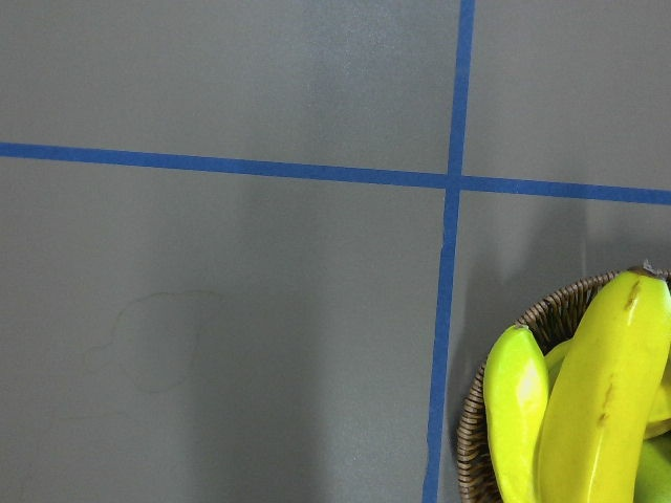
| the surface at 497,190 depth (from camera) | 342 mm. |
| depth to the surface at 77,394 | 345 mm. |
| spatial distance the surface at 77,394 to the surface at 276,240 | 180 mm. |
